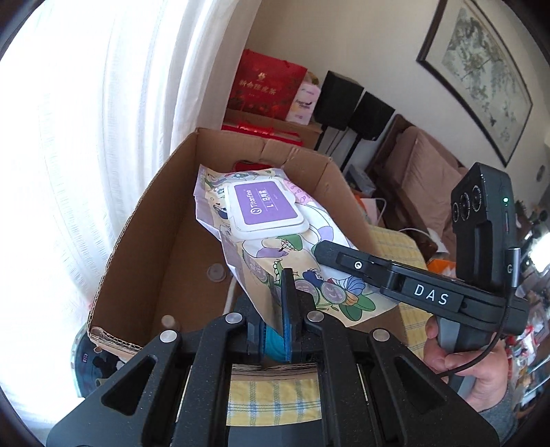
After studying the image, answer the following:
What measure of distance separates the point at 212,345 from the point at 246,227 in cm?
11.1

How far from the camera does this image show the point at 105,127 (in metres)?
0.18

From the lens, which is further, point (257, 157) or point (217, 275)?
point (257, 157)

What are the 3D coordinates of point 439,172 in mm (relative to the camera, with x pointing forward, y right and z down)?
(925, 972, -281)

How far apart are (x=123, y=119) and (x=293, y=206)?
0.23 m

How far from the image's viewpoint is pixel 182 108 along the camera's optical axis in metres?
0.23

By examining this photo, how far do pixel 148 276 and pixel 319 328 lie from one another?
0.640 feet

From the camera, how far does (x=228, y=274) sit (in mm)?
296

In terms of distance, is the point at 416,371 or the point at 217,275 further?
the point at 217,275

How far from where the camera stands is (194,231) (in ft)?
1.09

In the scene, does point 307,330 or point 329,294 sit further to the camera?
point 329,294

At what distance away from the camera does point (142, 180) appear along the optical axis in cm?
27.4

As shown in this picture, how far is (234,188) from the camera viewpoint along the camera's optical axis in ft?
0.69

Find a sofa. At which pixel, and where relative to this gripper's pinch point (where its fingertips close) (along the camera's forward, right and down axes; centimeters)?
(426, 182), offset (79.0, 84.8, -24.5)

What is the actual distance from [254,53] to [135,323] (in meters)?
0.69

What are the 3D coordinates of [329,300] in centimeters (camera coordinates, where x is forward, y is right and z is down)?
(13.3, 3.9, 5.4)

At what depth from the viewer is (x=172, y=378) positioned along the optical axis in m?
0.05

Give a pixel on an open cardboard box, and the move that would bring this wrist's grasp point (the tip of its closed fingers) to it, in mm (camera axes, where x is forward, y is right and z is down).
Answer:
(144, 220), offset (47, -122, -35)

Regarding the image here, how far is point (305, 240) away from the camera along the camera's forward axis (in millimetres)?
168
